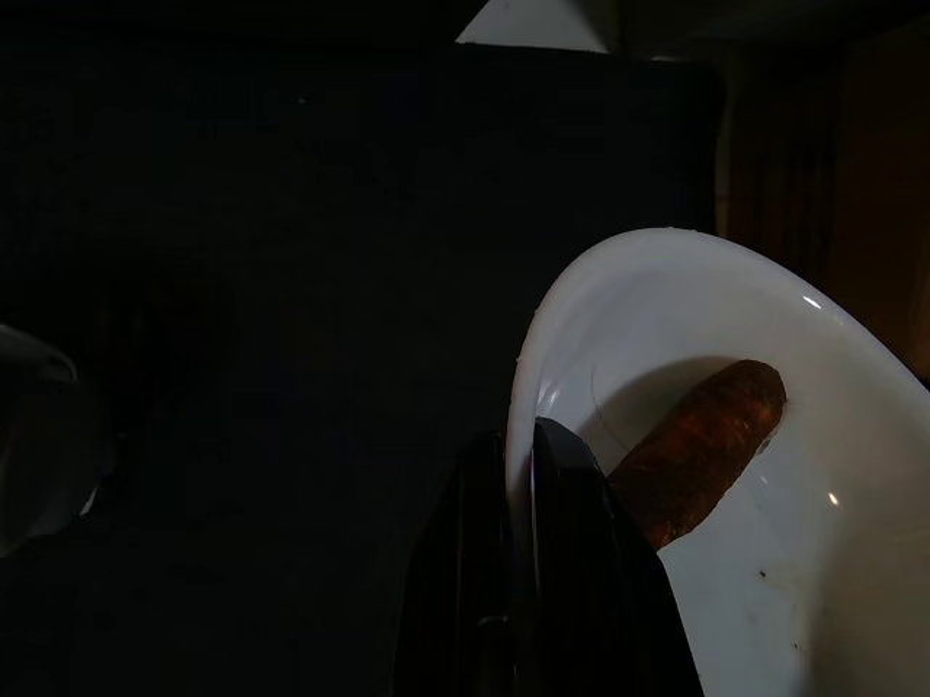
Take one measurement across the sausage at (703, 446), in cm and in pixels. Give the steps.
True size ≈ 2.1 cm
Edges: (669, 413), (735, 478)
Size in pixels = √((735 − 669)² + (478 − 413)²) = 93 px
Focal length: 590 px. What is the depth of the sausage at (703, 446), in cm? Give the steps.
Distance = focal length × true size / size in pixels = 590 × 2.1 / 93 = 13.3 cm
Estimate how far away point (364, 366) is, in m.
0.615
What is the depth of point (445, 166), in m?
0.637
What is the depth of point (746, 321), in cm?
16.0
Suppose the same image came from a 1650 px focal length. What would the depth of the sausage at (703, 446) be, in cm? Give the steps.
Distance = focal length × true size / size in pixels = 1650 × 2.1 / 93 = 37.3 cm
